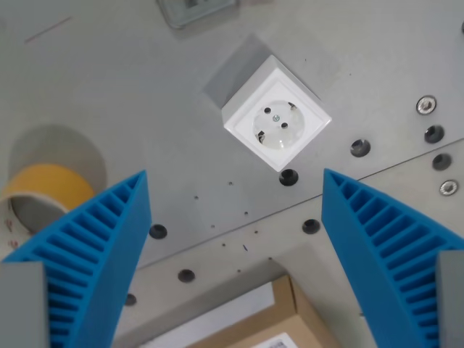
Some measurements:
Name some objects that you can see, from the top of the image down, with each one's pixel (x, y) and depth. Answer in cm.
1. silver screw: [427, 104]; 39.0 cm
2. white power socket: [273, 114]; 35.2 cm
3. yellow tape roll: [56, 186]; 37.4 cm
4. silver screw: [449, 187]; 42.8 cm
5. cardboard box: [292, 321]; 40.8 cm

